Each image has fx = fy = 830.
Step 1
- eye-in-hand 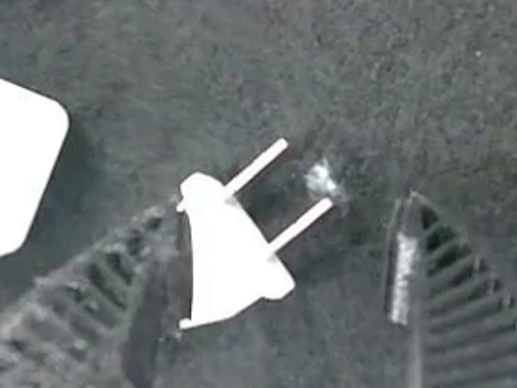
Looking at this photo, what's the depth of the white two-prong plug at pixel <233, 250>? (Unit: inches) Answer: 5.7 inches
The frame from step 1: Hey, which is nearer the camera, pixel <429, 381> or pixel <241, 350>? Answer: pixel <429, 381>
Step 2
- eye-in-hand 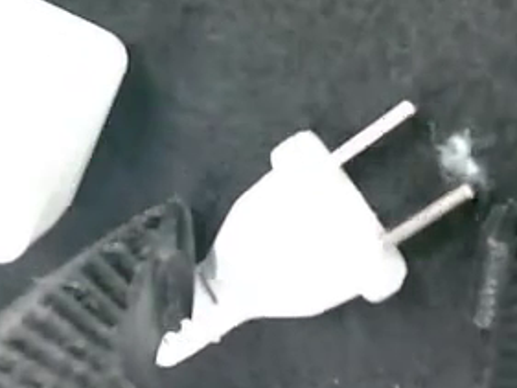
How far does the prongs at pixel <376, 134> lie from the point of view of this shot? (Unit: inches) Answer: 4.6 inches
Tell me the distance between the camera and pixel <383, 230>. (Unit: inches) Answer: 4.7 inches
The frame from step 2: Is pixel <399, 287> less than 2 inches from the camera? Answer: no
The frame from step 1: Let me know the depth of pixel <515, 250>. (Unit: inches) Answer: 5.7 inches
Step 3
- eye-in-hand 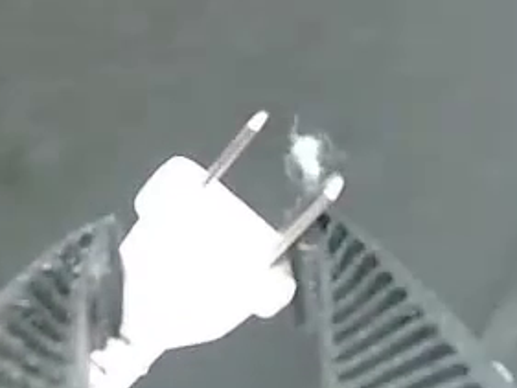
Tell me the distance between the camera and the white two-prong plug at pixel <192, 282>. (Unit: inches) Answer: 4.7 inches
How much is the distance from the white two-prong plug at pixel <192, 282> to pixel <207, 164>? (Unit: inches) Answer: 6.6 inches
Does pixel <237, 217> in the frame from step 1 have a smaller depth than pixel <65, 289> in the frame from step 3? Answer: no
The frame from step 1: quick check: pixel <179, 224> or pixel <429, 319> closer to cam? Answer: pixel <429, 319>
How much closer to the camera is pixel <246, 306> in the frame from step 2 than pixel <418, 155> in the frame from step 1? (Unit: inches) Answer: 0.9 inches
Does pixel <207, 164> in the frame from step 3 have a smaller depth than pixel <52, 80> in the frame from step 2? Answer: no
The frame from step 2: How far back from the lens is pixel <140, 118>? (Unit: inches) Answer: 4.7 inches
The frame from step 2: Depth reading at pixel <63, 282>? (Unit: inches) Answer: 4.2 inches
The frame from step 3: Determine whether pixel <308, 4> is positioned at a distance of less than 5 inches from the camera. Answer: no
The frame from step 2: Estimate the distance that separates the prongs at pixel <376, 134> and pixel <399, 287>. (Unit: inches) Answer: 0.9 inches
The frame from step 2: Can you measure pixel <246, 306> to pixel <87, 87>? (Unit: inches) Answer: 1.6 inches
